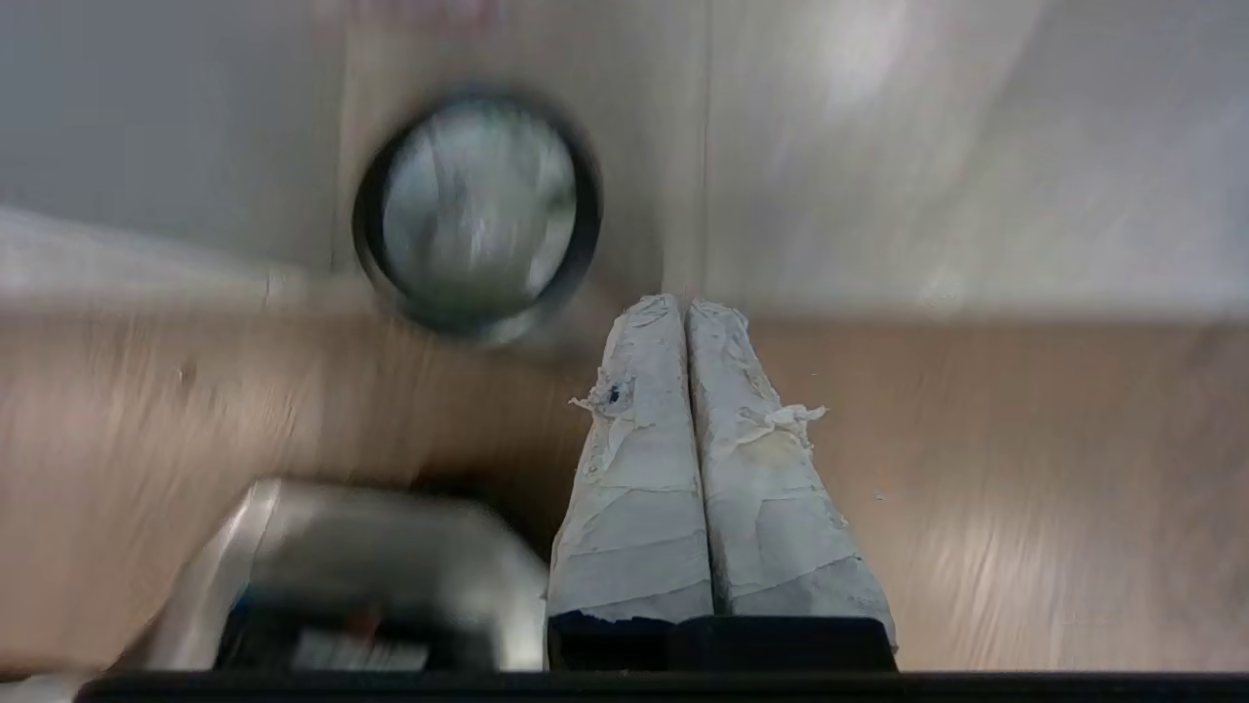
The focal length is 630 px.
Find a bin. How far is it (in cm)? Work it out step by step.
Pixel: (584, 228)
Edges: (367, 162), (593, 258)
Size in the image = √((593 − 367)² + (258 − 162)²) = 246 px
Physical size ≈ 20.8 cm
Depth = focal length × physical size ÷ size in the image = 630 × 20.8 ÷ 246 = 53.3 cm
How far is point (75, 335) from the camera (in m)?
0.95
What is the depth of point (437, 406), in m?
0.86
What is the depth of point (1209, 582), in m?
0.69
